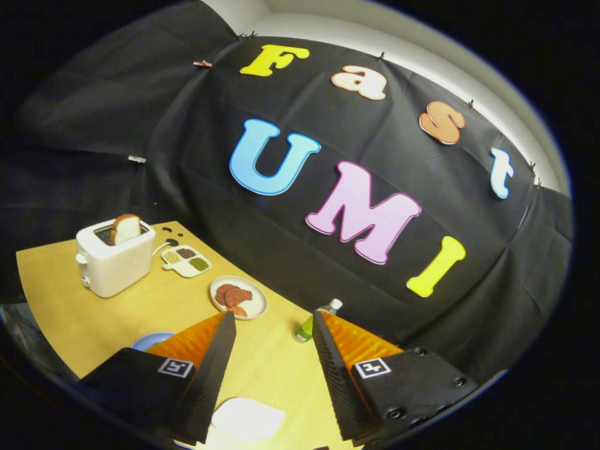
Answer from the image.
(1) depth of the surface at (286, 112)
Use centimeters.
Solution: 72.9 cm
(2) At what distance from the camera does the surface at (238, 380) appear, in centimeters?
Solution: 32.3 cm
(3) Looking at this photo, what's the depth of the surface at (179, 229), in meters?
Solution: 0.857 m
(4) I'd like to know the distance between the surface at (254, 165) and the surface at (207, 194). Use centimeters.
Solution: 26.6 cm
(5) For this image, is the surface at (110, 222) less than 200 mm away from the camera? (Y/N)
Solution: N
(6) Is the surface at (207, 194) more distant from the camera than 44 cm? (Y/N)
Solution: Y
